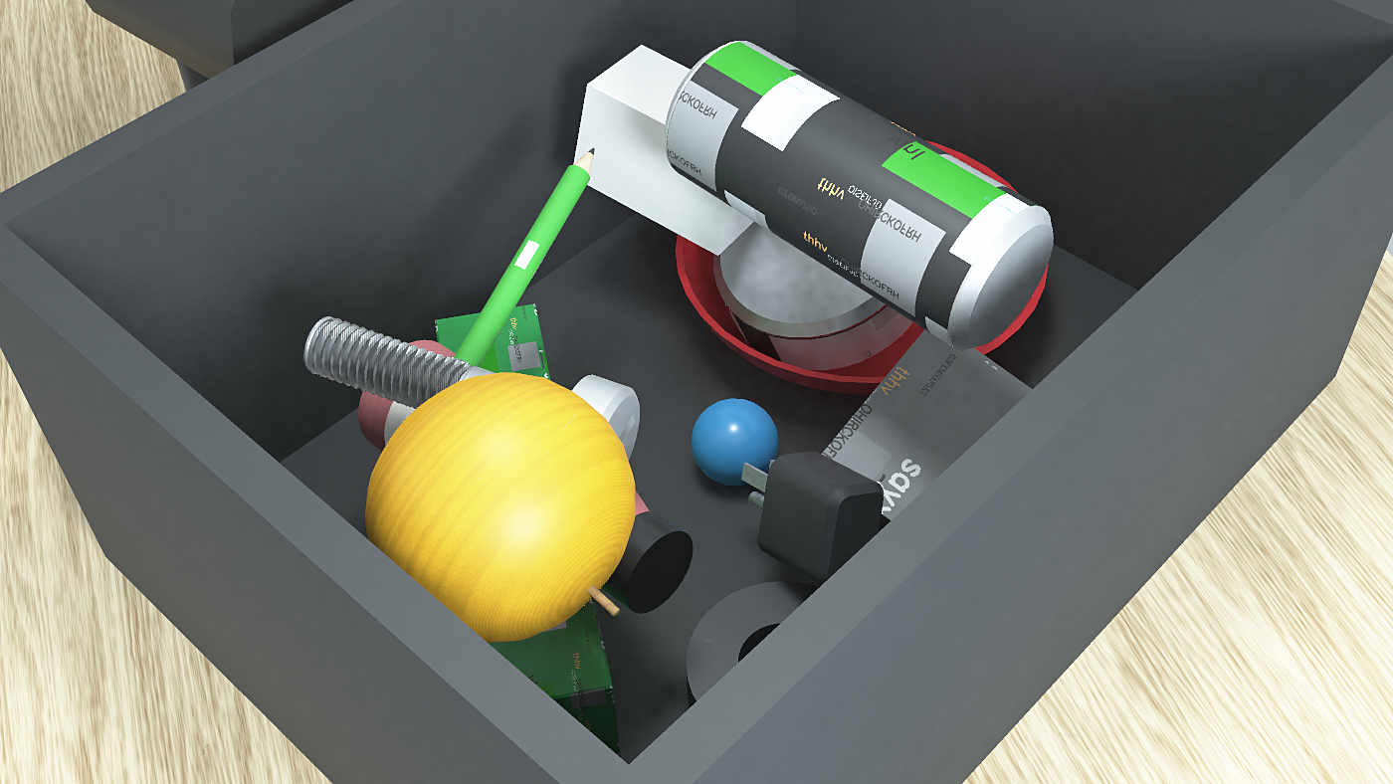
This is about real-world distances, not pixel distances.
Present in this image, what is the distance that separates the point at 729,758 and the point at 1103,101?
15.04 inches

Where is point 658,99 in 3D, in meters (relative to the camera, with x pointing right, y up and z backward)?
(-0.015, 0.112, -0.610)

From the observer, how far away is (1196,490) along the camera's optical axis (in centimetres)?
57.7

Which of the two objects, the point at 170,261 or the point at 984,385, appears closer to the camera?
the point at 170,261

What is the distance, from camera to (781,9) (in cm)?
74.0

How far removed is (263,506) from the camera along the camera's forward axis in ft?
1.347

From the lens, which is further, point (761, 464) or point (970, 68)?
point (970, 68)

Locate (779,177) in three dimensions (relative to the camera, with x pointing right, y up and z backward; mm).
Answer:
(28, 71, -529)

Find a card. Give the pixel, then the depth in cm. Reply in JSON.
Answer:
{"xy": [924, 418], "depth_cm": 59.5}

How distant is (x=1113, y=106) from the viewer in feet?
2.116

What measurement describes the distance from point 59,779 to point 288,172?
225mm

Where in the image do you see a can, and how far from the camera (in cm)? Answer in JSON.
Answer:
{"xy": [859, 194], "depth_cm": 51.3}

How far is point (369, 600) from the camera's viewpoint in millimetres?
390

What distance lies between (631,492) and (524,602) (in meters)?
0.044

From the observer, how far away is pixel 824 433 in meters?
0.643

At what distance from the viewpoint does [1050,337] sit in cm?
67.6

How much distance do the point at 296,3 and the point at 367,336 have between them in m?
0.138

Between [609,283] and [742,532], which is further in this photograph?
[609,283]

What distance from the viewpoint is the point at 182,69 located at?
618mm
